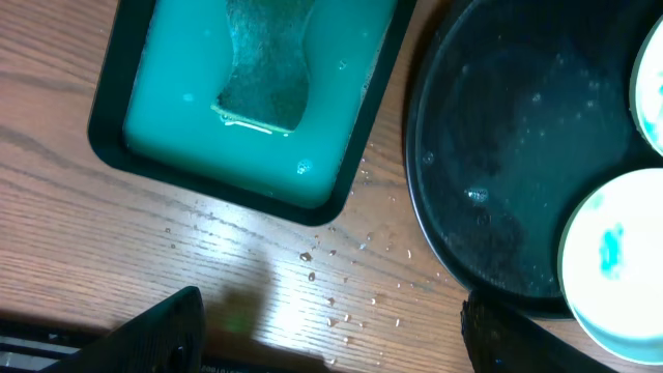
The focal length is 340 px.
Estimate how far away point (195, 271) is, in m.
0.29
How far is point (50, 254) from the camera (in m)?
0.27
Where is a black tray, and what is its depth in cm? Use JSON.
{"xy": [507, 135], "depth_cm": 30.8}
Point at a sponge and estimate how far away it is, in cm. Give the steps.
Pixel: (267, 72)
Edges: (234, 58), (306, 68)
Span in pixels = √((306 - 234)² + (68 - 58)²) = 73 px
True span ≈ 5.3 cm
Depth = focal length · true span / span in pixels = 340 · 5.3 / 73 = 24.7 cm
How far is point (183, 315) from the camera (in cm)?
8.3
